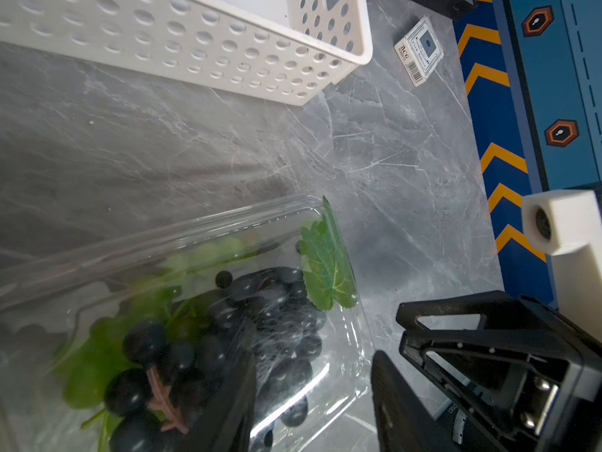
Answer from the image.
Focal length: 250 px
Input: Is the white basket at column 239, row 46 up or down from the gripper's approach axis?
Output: Up
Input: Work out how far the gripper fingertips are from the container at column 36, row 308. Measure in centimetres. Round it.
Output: 15cm
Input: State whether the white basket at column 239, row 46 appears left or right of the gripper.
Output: Left
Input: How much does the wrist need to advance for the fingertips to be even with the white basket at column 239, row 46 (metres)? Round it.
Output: 0.12m
